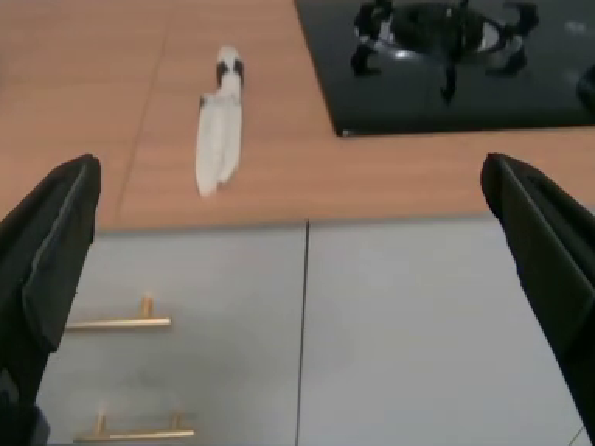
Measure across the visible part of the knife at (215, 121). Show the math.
True size ≈ 4.1 cm
Opposite edges: (200, 120), (242, 123)
Apparent size = √((242 - 200)² + (123 - 120)²) = 42 px
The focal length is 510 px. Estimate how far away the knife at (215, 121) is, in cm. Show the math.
Distance = focal length · true size / apparent size = 510 · 4.1 / 42 = 49.8 cm
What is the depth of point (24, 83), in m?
0.579
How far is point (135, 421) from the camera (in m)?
0.657
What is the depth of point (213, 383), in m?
0.597
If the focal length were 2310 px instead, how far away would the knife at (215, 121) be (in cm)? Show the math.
Distance = focal length · true size / apparent size = 2310 · 4.1 / 42 = 225.5 cm
